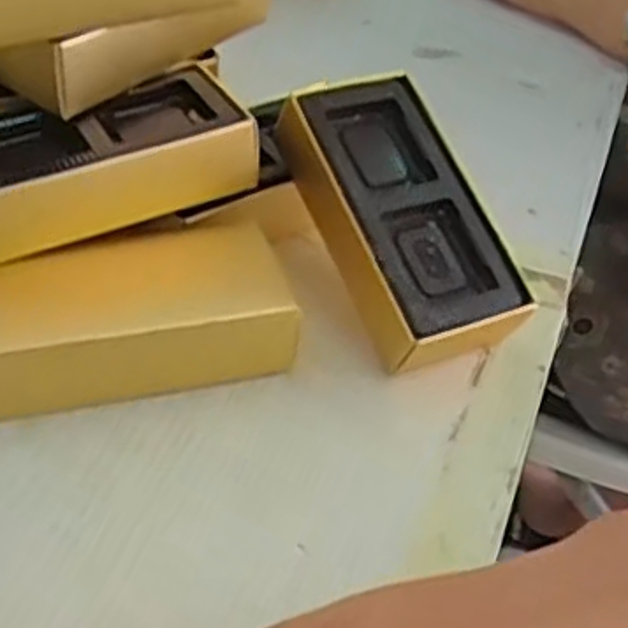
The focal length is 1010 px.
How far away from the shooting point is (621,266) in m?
0.773

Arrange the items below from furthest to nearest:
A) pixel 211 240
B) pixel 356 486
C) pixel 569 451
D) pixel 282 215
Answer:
1. pixel 569 451
2. pixel 282 215
3. pixel 211 240
4. pixel 356 486

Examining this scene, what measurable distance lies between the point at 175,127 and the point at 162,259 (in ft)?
0.178

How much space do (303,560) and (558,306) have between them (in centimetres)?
16.6

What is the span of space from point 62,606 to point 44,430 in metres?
0.066

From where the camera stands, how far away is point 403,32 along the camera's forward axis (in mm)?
594

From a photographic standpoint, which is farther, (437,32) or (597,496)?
(597,496)

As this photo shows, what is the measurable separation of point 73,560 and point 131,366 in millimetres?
70

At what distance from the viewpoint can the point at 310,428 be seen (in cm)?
35.5

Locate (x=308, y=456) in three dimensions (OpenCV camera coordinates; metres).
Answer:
(-0.002, 0.049, 0.347)

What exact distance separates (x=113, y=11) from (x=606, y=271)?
505mm

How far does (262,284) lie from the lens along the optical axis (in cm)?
37.2

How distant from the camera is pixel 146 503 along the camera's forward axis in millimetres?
327

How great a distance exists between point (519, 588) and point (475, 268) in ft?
0.544

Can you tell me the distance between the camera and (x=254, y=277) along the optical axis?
1.229 ft

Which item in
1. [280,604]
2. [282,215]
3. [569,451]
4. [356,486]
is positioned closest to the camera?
[280,604]

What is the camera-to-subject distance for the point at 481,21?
0.615 metres

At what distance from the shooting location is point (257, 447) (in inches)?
13.68

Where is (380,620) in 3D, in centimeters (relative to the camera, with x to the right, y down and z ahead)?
(1.5, 7.0, 23.3)

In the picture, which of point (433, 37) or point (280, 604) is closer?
point (280, 604)

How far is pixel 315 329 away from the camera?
15.65 inches

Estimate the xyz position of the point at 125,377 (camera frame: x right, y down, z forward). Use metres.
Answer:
(-0.066, 0.022, 0.351)

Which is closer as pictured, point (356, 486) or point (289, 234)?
point (356, 486)
